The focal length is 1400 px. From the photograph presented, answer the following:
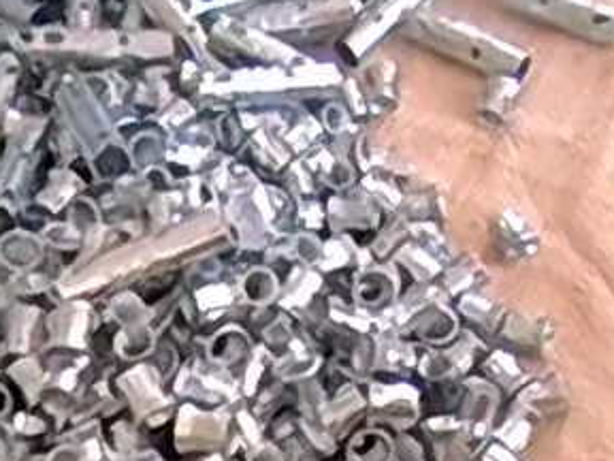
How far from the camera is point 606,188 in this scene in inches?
15.58

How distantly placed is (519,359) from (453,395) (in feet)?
0.09

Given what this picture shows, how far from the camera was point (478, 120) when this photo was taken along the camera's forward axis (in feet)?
1.36

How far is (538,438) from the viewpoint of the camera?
35.5cm

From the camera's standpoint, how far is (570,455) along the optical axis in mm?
355

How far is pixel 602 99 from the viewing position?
41.4 centimetres

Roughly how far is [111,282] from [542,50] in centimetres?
16.6

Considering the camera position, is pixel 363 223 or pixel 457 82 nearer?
pixel 363 223

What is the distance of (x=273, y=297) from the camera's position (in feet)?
1.11

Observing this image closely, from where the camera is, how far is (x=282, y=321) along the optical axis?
13.28 inches

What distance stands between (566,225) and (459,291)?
0.138ft

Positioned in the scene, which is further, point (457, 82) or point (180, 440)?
point (457, 82)

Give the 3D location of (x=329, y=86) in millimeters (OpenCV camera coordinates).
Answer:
(7, -42, 405)

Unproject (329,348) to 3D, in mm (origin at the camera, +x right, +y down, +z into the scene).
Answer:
(6, 29, 346)

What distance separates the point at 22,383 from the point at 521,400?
12.4 centimetres

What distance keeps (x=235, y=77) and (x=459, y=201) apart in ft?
0.24

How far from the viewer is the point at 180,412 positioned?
1.038 ft

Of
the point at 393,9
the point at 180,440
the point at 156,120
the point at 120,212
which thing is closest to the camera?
the point at 180,440

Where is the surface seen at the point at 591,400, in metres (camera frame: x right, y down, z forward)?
(0.075, 0.044, 0.362)

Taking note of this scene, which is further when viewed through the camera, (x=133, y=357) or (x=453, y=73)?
(x=453, y=73)

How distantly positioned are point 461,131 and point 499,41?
32mm

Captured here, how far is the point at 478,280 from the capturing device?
377 millimetres

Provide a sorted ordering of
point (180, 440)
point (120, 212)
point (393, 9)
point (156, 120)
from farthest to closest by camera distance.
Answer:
point (393, 9) → point (156, 120) → point (120, 212) → point (180, 440)
